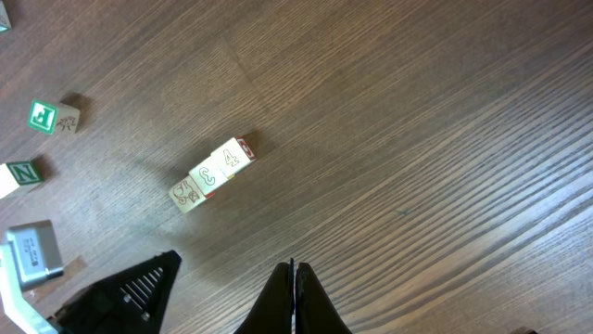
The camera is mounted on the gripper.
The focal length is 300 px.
Is it more than 20 centimetres from the camera to pixel [305, 40]? Write 1 for yes and 0 for no. 1
What depth does the camera see pixel [56, 145] at? About 34.5 centimetres.
How long would a straight line from pixel [185, 26] to pixel [305, 40] be? About 12.8 centimetres.
